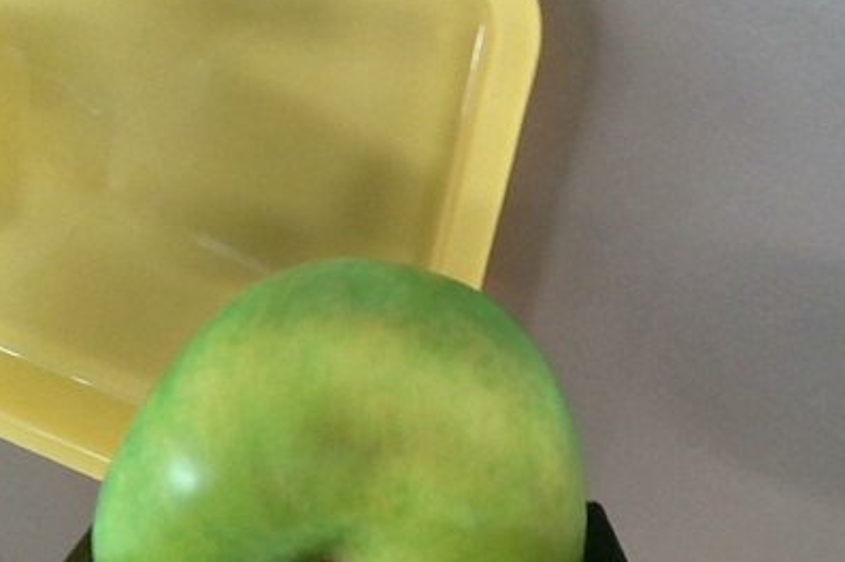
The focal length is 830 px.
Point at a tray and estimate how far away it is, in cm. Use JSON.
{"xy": [216, 75], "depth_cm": 31.5}
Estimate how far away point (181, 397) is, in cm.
12.0
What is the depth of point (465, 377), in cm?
11.9
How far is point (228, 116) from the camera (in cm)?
31.9
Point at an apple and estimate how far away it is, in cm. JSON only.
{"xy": [343, 503], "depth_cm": 11.2}
